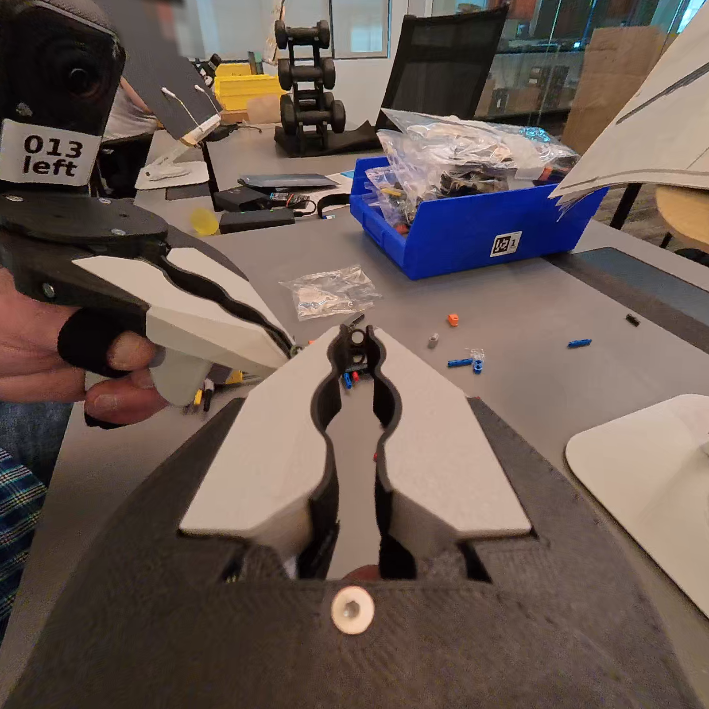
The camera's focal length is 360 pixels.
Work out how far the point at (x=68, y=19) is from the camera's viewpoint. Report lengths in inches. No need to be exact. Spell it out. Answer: five inches
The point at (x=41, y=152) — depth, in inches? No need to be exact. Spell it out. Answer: six inches
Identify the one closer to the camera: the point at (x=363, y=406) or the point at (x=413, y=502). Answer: the point at (x=413, y=502)
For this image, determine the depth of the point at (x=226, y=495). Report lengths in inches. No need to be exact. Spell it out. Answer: three inches
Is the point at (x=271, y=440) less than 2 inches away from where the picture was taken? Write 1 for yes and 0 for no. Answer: 0
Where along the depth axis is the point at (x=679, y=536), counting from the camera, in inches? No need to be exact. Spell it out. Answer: eight inches
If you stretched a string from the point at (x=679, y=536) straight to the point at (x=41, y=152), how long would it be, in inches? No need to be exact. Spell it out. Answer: sixteen inches
